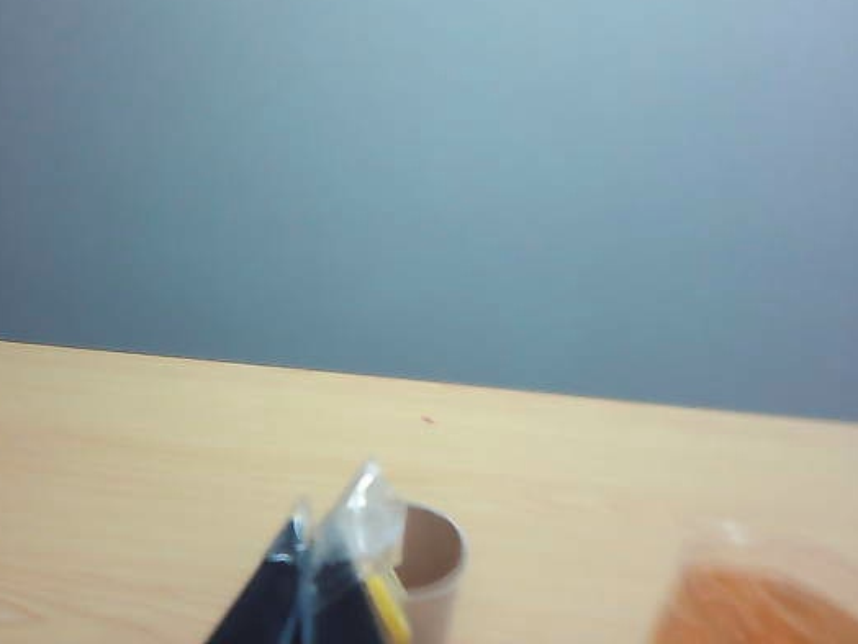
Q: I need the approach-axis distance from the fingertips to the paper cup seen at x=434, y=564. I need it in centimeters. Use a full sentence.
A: Projected onto the approach axis, the distance from the fingertips to the paper cup seen at x=434, y=564 comes to 21.8 cm.
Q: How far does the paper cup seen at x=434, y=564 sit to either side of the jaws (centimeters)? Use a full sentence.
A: The lateral offset of the paper cup seen at x=434, y=564 from the gripper fingertips is 3.7 cm to the right.
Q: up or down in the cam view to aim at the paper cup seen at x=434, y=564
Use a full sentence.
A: Seen from the hand camera, aiming at the paper cup seen at x=434, y=564 calls for a shift down.
